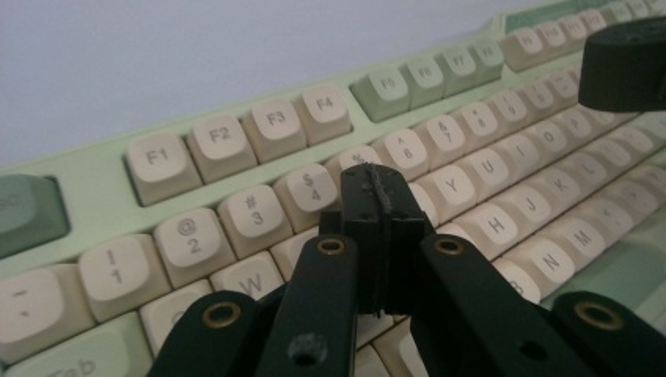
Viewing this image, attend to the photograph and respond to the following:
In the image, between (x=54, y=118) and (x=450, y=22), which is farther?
(x=450, y=22)

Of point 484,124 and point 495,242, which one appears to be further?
point 484,124

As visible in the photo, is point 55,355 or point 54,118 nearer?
point 55,355

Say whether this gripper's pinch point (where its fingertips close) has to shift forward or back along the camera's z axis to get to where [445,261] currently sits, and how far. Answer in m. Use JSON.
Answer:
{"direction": "back", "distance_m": 0.046}

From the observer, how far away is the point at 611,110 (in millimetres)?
107

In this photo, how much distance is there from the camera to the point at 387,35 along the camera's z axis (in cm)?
21.2

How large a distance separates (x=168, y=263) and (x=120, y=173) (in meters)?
0.036

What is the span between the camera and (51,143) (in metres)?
0.138

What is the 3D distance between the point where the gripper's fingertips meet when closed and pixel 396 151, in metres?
0.021

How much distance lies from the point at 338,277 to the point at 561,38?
7.17 inches

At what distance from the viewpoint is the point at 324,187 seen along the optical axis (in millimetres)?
107

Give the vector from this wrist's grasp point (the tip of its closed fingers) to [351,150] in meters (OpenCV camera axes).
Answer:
(-0.004, -0.015, 0.003)

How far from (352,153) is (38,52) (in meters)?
0.160

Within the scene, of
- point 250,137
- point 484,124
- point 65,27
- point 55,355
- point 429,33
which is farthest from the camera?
point 429,33

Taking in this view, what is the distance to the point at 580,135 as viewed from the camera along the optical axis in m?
0.147

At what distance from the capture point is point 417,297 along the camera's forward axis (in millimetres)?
75

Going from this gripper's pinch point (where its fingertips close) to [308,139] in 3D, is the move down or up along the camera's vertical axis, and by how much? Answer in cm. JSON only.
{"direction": "up", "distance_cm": 2.0}

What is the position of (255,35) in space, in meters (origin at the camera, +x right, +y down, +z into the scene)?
(-0.044, -0.086, 0.191)

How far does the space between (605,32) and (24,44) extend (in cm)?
23.8

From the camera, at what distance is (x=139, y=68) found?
165mm

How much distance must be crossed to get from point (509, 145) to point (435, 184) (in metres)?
0.041

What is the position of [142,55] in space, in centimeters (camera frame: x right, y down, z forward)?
(-9.6, -6.7, 16.9)

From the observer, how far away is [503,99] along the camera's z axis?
142 millimetres

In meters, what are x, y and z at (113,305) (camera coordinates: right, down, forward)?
(-0.054, 0.029, 0.083)

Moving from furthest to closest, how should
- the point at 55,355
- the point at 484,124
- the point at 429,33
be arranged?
the point at 429,33, the point at 484,124, the point at 55,355

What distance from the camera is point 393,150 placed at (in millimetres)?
119

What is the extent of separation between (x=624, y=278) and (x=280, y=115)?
0.131m
